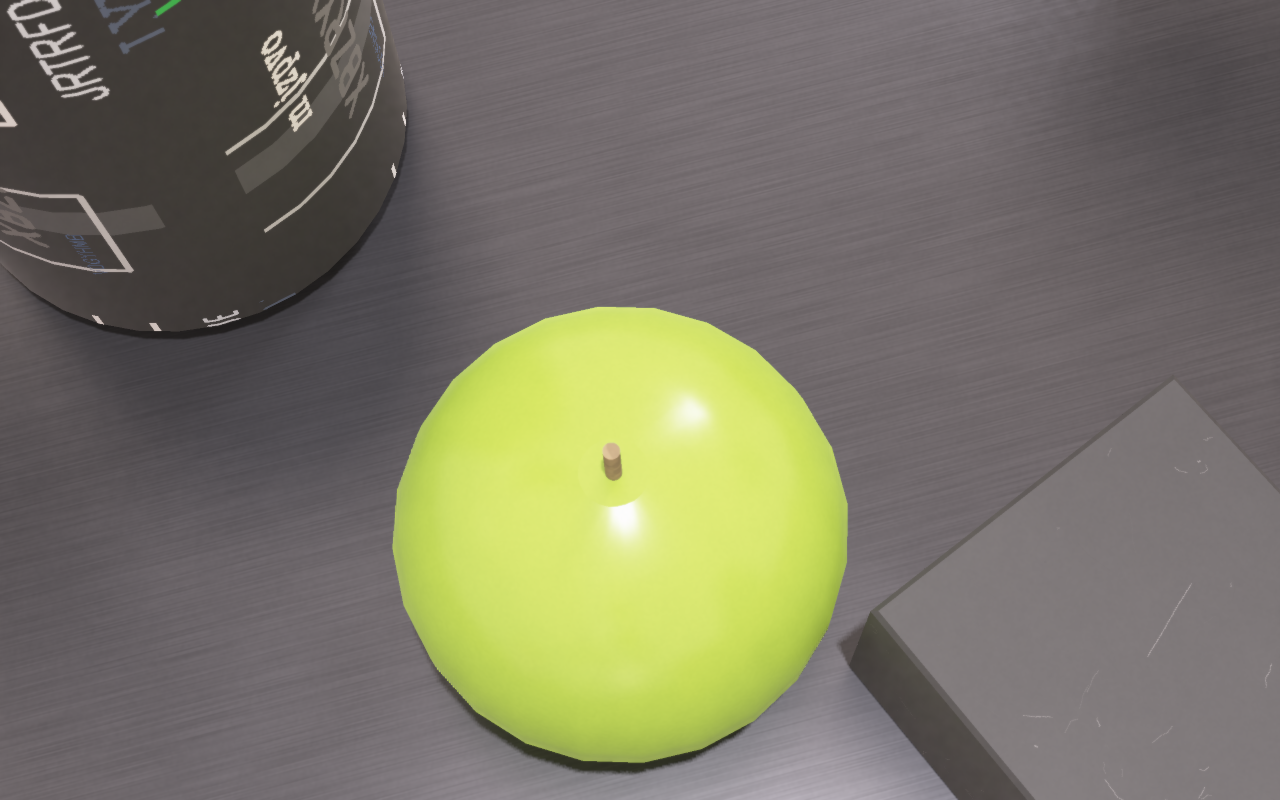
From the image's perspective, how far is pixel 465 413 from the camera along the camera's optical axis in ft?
0.965

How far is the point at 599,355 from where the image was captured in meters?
0.292

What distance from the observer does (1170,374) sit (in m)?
0.354

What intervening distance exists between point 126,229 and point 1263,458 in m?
0.198

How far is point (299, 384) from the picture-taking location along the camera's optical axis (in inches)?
14.04

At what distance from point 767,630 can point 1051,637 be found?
0.044 metres

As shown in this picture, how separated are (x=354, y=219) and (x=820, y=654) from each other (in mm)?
112

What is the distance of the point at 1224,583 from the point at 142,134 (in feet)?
0.569

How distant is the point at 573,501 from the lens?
28.0cm

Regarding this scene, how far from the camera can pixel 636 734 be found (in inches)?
11.44

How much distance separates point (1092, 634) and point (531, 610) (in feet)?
0.277

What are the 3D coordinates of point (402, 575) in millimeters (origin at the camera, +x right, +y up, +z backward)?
(-36, -27, -302)

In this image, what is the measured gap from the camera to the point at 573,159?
37.0 centimetres

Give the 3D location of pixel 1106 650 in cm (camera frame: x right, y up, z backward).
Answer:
(6.9, -3.7, -29.4)

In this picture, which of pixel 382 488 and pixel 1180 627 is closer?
pixel 1180 627

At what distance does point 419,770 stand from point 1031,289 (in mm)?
139

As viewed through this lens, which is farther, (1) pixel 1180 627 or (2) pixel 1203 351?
(2) pixel 1203 351

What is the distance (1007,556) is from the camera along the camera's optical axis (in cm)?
29.9

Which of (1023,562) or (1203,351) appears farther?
(1203,351)

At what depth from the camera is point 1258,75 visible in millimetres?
373

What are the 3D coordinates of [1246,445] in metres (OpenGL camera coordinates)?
(0.107, -0.008, -0.349)
